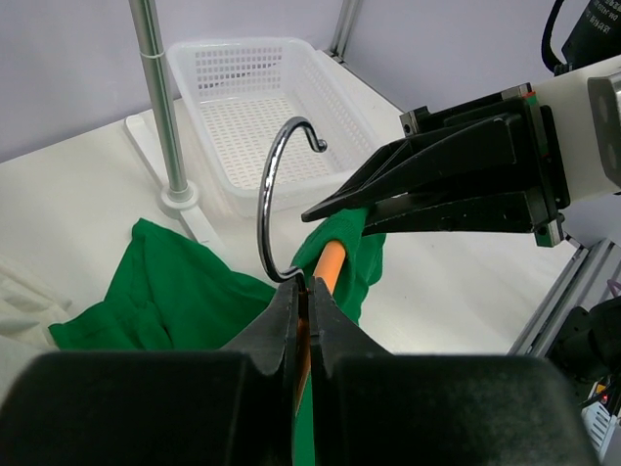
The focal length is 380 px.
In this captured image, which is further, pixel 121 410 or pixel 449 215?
pixel 449 215

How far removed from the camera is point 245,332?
0.294 feet

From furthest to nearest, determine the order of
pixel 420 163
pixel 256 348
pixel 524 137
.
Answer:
pixel 420 163
pixel 524 137
pixel 256 348

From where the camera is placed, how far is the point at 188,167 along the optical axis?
62.2 centimetres

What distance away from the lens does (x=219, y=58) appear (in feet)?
2.228

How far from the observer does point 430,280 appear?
59.9 cm

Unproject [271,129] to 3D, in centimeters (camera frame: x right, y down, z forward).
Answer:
(-7.3, -19.1, 70.7)

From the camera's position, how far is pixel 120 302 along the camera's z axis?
460mm

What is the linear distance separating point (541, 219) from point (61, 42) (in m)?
0.610

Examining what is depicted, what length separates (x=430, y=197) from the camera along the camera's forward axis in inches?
8.23

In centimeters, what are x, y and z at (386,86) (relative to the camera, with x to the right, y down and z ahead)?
(18.6, -35.7, 92.9)

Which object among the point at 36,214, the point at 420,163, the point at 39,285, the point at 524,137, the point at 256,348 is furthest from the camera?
the point at 36,214

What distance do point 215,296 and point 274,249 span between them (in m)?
0.118

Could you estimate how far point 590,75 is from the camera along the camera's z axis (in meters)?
0.151

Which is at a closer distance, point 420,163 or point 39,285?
point 420,163

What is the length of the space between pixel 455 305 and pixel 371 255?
397mm

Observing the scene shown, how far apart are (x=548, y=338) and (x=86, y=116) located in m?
0.802

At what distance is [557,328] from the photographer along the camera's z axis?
58.5cm

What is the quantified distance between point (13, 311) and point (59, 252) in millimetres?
154

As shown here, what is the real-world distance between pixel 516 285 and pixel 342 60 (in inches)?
26.50

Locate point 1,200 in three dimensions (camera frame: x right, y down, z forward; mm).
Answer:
(-428, -45, 525)

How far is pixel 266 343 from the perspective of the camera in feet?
0.269

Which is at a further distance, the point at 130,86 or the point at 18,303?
the point at 130,86
